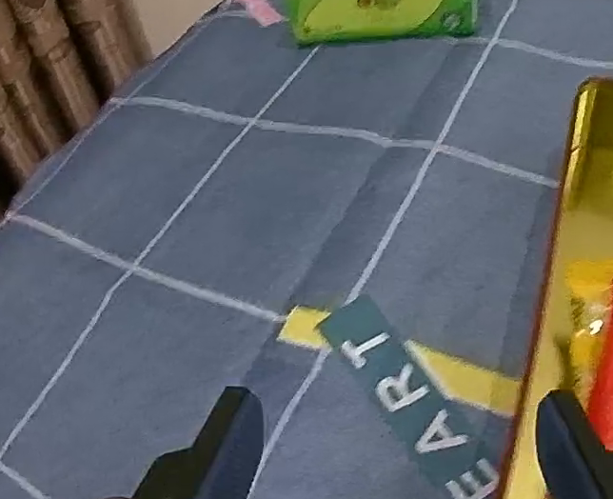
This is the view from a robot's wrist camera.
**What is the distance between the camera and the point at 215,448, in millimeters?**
Estimated at 94 mm.

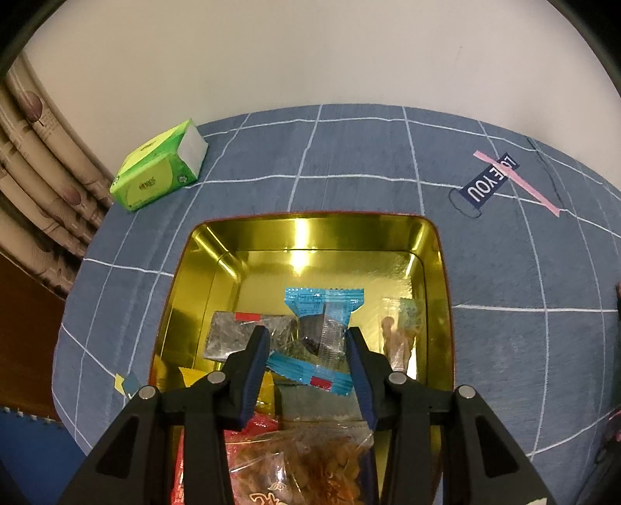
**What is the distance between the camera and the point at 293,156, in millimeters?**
Estimated at 260 mm.

